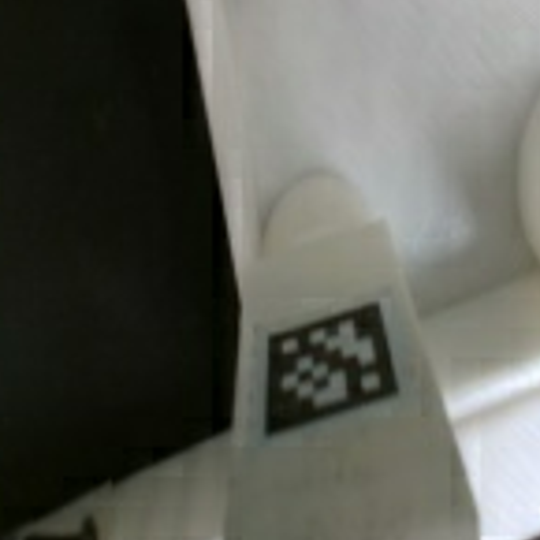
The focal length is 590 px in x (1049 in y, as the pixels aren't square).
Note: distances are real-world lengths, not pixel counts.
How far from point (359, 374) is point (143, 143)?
0.08 meters

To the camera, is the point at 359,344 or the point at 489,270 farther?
the point at 489,270

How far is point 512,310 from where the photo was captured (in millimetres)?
144

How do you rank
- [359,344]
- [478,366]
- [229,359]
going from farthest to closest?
1. [229,359]
2. [478,366]
3. [359,344]

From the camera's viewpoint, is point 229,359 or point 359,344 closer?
point 359,344

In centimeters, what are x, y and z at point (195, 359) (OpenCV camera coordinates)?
(-2.0, 1.4, 16.2)

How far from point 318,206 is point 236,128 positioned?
0.86 inches

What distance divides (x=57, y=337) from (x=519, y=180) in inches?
4.85

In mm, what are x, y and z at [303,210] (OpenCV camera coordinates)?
(8, -8, 141)

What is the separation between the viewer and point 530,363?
130mm

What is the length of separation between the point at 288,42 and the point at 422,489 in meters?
0.09

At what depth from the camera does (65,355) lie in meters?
0.16

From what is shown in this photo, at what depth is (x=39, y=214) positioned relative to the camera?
15.5 cm

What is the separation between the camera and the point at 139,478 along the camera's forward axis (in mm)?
166

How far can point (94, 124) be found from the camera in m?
0.15

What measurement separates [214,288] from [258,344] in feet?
0.18

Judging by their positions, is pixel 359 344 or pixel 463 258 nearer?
pixel 359 344

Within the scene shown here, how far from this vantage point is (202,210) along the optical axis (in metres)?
0.15

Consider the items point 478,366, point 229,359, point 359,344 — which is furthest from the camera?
point 229,359

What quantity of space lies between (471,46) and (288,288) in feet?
0.20

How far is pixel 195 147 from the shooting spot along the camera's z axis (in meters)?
0.15

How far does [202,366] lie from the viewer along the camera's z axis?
0.16 meters

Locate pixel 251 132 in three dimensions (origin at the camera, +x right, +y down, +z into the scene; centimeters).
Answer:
(-0.5, -1.9, 14.7)
